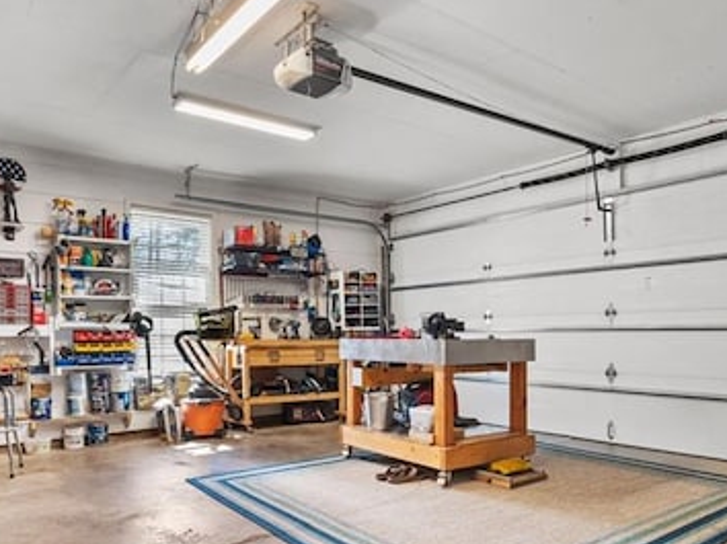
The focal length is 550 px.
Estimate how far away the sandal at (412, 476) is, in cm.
389.6
